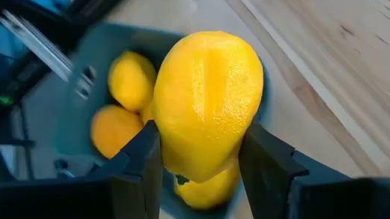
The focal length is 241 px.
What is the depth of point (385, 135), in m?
0.179
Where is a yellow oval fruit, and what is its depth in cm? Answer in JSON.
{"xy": [208, 100], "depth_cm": 8.8}
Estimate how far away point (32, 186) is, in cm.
3.4
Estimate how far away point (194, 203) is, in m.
0.202
